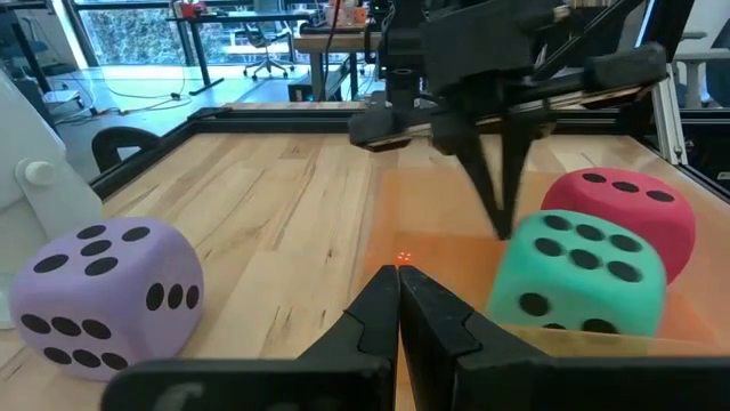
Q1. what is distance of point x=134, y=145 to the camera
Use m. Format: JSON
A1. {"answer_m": 0.55}

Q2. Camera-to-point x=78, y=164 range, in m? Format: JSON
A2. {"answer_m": 2.58}

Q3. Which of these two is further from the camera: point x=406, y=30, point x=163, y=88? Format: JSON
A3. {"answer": "point x=163, y=88"}

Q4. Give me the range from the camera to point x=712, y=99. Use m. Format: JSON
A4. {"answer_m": 1.74}

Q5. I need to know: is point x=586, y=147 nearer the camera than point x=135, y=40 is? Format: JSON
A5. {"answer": true}

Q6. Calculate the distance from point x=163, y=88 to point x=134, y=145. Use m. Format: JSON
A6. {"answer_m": 4.17}

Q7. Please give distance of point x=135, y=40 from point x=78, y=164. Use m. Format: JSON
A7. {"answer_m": 2.61}

